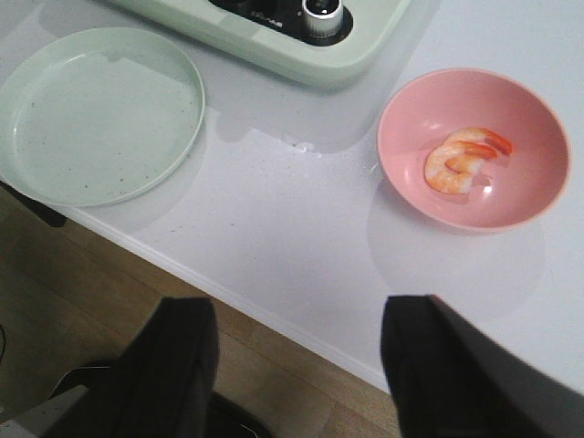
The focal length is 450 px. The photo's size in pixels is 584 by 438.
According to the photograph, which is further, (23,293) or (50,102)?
(23,293)

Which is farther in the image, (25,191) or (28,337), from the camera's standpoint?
(28,337)

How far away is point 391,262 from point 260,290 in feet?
0.344

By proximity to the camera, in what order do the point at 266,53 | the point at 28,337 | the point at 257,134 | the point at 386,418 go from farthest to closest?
the point at 28,337, the point at 386,418, the point at 257,134, the point at 266,53

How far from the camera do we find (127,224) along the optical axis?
0.371 m

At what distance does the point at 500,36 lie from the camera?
442mm

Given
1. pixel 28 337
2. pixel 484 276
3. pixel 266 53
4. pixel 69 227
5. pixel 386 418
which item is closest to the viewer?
pixel 484 276

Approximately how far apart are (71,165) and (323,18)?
0.243m

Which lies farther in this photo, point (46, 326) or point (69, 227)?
point (69, 227)

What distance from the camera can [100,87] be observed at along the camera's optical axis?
422mm

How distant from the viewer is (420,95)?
0.355 metres

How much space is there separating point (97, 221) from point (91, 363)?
0.858 metres

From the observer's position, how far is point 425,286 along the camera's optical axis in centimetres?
34.5

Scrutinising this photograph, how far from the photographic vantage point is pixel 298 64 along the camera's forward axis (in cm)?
36.5

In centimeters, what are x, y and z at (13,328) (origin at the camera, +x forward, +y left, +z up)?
(113.7, 69.2, -30.2)

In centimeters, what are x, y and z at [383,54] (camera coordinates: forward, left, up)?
(43.5, -9.1, 14.8)

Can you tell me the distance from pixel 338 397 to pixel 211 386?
39.92 inches

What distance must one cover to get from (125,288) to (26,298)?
0.254 m

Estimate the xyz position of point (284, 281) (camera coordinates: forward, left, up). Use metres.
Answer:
(0.350, 0.004, -0.057)

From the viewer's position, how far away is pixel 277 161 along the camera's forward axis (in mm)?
392

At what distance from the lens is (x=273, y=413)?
40.49 inches

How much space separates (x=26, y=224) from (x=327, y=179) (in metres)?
1.145

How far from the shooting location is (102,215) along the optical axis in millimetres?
373
